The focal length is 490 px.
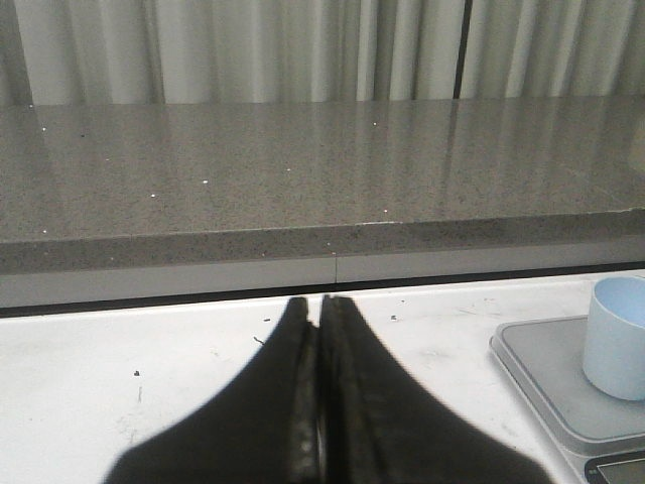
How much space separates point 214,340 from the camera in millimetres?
538

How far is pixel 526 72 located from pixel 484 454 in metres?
1.298

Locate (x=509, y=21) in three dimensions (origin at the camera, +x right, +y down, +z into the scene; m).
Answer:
(0.427, -0.454, 1.144)

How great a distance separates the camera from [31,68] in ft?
3.429

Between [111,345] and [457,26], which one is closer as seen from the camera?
[111,345]

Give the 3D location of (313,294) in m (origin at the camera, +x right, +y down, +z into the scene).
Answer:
(-0.012, 0.094, 0.615)

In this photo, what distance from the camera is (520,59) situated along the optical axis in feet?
3.827

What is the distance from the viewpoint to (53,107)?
1.074 meters

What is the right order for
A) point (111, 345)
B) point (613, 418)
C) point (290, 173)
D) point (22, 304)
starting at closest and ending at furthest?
1. point (613, 418)
2. point (111, 345)
3. point (22, 304)
4. point (290, 173)

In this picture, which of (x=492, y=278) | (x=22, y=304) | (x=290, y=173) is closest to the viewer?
(x=22, y=304)

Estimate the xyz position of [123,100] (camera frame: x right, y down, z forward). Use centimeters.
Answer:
(-44.7, -26.7, 111.4)

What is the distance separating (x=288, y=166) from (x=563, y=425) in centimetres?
49.9

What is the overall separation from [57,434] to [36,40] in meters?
0.889

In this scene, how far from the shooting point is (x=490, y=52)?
1.175m

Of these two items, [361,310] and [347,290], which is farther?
[347,290]

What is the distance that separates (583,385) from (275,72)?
0.917 metres

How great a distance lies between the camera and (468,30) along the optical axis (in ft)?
3.736

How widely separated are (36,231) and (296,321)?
1.810 ft

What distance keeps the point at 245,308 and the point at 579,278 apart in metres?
0.435

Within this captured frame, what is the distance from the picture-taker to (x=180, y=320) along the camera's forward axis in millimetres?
570

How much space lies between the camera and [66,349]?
20.63 inches

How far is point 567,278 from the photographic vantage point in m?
0.653
